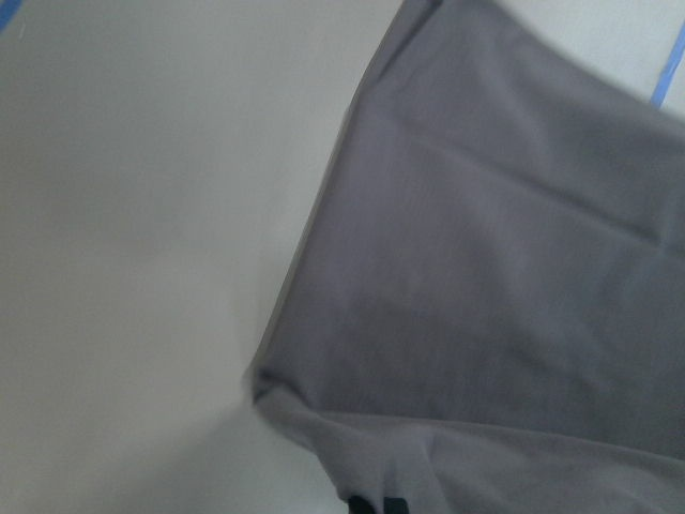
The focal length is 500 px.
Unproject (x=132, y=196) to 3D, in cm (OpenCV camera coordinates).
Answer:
(-12.8, -3.9, 30.3)

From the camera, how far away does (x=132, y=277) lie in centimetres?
29.9

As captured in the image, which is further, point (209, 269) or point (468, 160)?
point (468, 160)

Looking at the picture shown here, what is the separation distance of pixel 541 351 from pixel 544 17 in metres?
0.247

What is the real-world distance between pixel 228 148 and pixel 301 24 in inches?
3.94

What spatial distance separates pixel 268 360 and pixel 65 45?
22.9cm

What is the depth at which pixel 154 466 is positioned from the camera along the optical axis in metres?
0.292

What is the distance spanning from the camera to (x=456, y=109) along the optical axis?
34.5cm

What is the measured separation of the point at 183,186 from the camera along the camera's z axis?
1.016ft

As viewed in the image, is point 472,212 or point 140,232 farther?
point 472,212

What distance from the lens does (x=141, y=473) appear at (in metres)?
0.291

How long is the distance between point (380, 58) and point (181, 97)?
13.6cm

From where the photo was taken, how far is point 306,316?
303mm

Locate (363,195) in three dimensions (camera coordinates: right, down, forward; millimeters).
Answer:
(13, -42, 325)

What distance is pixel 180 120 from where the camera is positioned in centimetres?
31.3

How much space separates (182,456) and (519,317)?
0.747 ft

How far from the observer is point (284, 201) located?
0.321 meters

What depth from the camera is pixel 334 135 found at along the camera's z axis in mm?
332

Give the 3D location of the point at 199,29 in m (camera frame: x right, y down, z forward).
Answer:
(-0.093, -0.149, 0.322)

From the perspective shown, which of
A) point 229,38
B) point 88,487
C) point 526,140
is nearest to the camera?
point 88,487

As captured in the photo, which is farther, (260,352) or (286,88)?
(286,88)

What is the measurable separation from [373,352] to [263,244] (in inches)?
3.79

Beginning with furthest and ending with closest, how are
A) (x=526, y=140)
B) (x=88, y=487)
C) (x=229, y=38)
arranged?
(x=526, y=140), (x=229, y=38), (x=88, y=487)
